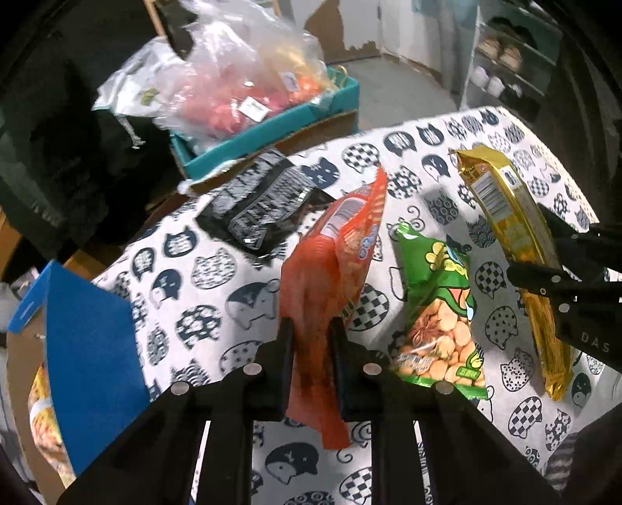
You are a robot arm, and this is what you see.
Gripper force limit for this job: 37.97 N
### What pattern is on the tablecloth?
Black, white and grey cats

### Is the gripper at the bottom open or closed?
It is closed around an orange-red packet.

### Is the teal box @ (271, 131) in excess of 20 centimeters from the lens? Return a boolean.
true

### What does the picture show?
Two black grippers are at a table with a cat-print cloth, with several colourful packets on it and boxes around its edge.

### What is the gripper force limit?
The gripper force limit is 37.97 N.

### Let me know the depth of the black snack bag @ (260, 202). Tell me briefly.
About 19.0 centimeters from the camera.

